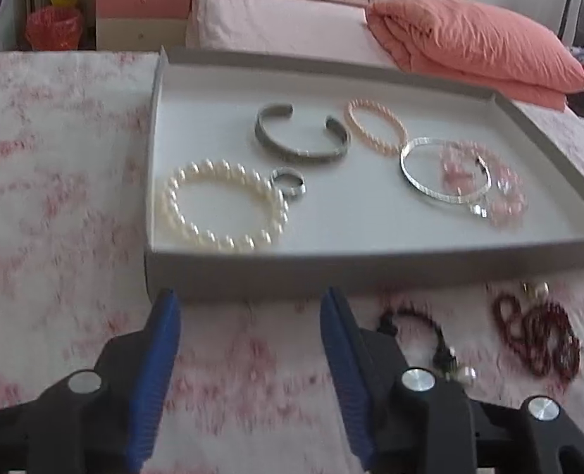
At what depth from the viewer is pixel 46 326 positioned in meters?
0.16

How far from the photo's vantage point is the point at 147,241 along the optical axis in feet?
0.54

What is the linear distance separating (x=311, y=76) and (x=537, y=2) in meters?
2.97

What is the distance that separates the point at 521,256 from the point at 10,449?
243mm

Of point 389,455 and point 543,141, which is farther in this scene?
point 543,141

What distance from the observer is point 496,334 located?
0.21m

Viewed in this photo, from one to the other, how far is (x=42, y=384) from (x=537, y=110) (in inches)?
22.52

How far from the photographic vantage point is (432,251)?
7.64 inches

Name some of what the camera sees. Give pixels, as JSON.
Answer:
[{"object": "black strand", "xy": [423, 341]}]

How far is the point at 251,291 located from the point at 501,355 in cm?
13.4

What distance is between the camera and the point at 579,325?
22.6cm

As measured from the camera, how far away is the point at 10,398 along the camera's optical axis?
13.4cm

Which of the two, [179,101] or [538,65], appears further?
[538,65]

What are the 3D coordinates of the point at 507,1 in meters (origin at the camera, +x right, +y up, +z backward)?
(1.459, 1.480, -2.274)

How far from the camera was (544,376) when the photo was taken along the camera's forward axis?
196 mm

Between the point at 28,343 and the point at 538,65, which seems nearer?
the point at 28,343

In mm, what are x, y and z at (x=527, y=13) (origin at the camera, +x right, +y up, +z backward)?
(1667, 1463, -2359)

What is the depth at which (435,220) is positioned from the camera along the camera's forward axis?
0.27 m
